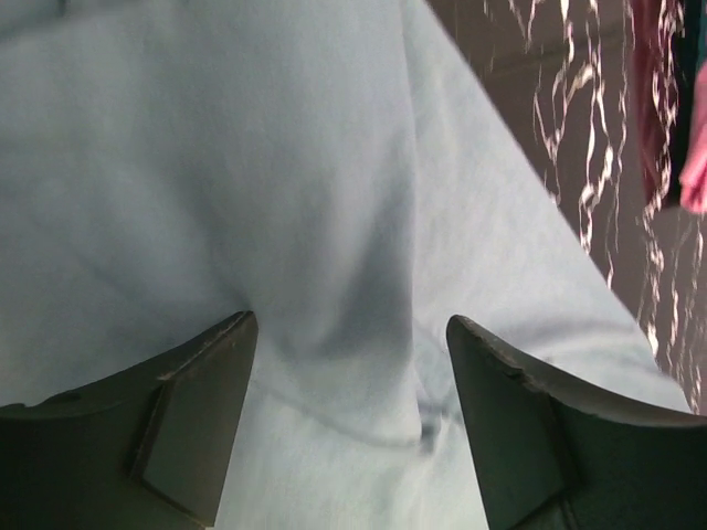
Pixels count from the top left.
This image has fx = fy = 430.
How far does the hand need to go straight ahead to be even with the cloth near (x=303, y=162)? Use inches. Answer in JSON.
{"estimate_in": 1.8}
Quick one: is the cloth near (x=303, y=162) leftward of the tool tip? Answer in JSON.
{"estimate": true}
